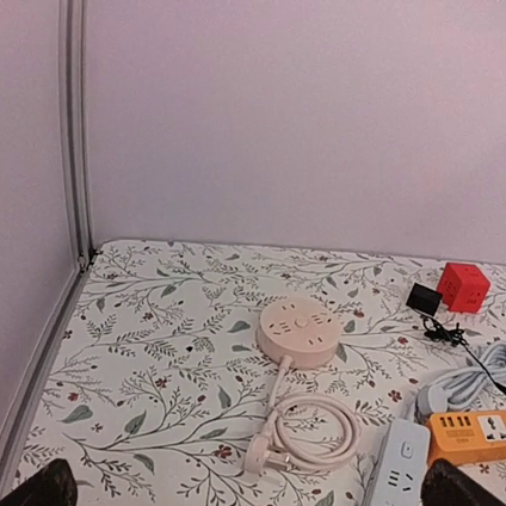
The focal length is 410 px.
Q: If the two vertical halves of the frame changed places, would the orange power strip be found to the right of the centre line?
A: no
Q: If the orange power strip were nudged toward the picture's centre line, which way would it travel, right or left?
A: left
